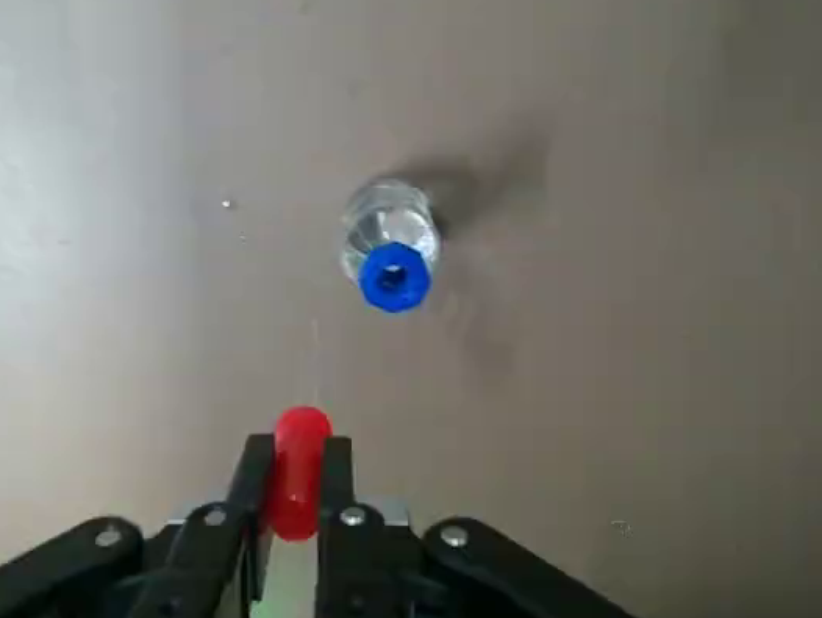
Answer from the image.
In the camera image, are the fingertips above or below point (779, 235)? below
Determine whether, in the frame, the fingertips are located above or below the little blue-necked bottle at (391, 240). below
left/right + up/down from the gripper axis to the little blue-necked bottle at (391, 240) right by 1.5 inches, up by 1.6 inches
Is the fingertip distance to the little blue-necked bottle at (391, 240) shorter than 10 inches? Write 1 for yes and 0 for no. 1
